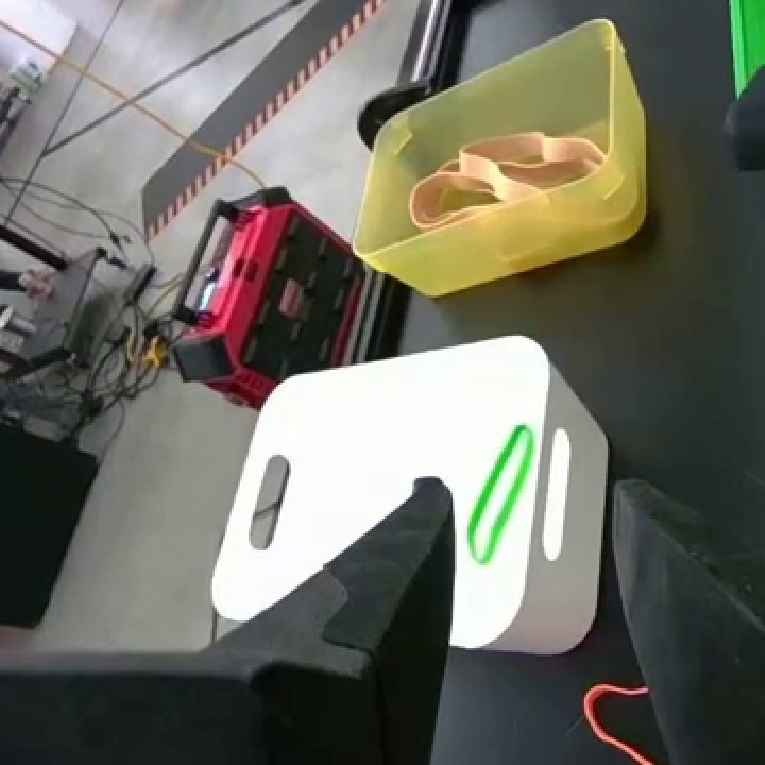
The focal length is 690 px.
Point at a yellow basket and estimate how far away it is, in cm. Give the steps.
Pixel: (559, 92)
Endpoints: (362, 210), (645, 119)
Apparent span = √((645 − 362)² + (210 − 119)²) = 297 px
Physical span ≈ 19.5 cm
Depth = focal length × physical span ÷ apparent span = 690 × 19.5 ÷ 297 = 45.3 cm
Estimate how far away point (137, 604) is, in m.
1.980
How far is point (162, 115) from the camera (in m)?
3.613
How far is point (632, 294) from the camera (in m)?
0.395
